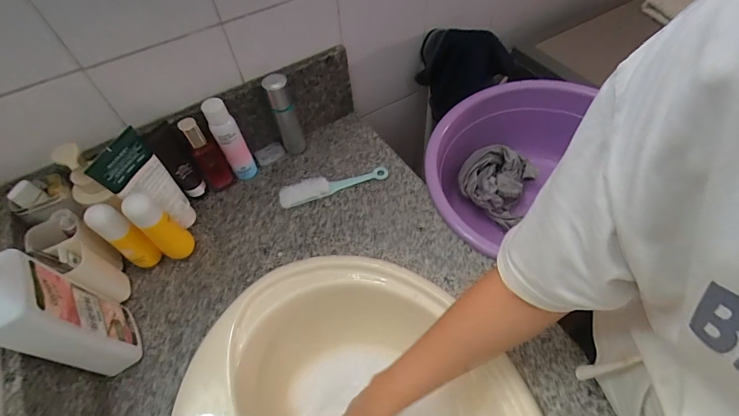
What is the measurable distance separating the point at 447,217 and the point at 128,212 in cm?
49.7

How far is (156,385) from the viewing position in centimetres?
51.7

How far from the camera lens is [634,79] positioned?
229 millimetres

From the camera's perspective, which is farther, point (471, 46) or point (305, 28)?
point (471, 46)

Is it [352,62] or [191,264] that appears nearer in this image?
[191,264]

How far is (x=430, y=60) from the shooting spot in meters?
0.766

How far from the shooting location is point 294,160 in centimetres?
74.5

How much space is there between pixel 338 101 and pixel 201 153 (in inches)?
11.57

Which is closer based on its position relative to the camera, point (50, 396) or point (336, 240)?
point (50, 396)

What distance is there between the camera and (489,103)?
30.27 inches

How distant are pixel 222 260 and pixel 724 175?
62.8 centimetres

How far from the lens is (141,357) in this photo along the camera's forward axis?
0.541 meters

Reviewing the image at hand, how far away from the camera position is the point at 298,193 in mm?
684

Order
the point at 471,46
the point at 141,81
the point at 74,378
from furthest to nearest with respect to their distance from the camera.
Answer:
the point at 471,46, the point at 141,81, the point at 74,378

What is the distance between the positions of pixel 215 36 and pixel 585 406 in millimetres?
754

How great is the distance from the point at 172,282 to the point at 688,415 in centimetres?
67.2

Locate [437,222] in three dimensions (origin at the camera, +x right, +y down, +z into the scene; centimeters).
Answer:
(12.0, 2.5, 64.0)

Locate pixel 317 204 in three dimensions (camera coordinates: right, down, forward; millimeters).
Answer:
(-97, -6, 680)

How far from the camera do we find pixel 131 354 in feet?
1.708

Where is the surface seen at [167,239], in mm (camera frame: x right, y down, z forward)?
(-320, 50, 577)

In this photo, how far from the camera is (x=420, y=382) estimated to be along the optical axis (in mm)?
407

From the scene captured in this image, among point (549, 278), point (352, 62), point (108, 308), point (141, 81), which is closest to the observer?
point (549, 278)

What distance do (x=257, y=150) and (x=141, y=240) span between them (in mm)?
271
